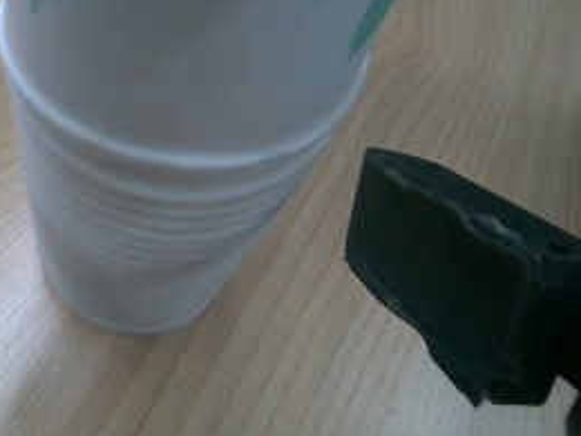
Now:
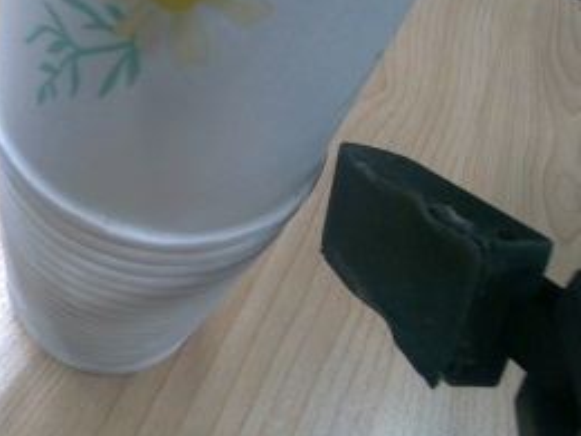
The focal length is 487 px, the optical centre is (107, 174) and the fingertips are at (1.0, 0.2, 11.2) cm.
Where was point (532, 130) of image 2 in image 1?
out of view
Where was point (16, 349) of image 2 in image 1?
[47, 310]
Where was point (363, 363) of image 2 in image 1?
[390, 324]
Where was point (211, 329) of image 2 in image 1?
[236, 291]
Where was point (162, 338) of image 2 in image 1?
[186, 300]
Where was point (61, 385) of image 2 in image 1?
[89, 344]
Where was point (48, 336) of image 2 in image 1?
[75, 298]
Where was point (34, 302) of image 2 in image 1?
[62, 266]
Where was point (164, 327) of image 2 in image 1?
[186, 288]
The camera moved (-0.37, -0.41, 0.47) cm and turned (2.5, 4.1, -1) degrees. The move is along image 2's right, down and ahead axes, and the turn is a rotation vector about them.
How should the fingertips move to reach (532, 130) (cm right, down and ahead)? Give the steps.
Same point in image 1: out of view, so can't triangulate
Depth ≈ 25.7 cm
Right of the camera ≈ 22.7 cm
Down from the camera ≈ -2.3 cm
Offset = (right, down, depth) - fingertips = (22.7, -2.3, 25.7) - (1.0, 0.2, 11.2) = (21.7, -2.5, 14.5) cm
Between the fingers? no
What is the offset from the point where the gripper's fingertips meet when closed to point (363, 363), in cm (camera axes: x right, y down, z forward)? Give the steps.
Same point in image 1: (390, 324)
Lens distortion: small
Corrected for the turn = (390, 324) rotated by (-2.5, -4.1, 1) degrees = (346, 346)
Parallax in x = 346 - 363 = -17 px
Pixels from centre = 346 - 107 = 239 px
Depth = (focal length * move right - pixels from centre * move ahead) / parallax = (487 * (-0.37) - 239 * 0.47) / (-17) = (-180.19 - 112.33) / (-17) = -292.52 / (-17) = 17.2 cm
Right of the camera = (x - centre x) * depth / focal length = (363 - 107) * 17.2 / 487 = 9.0 cm
Down from the camera = (y - centre y) * depth / focal length = (363 - 174) * 17.2 / 487 = 6.7 cm
Offset = (right, down, depth) - fingertips = (9.0, 6.7, 17.2) - (1.0, 0.2, 11.2) = (8.0, 6.5, 6.0) cm
Between the fingers? no
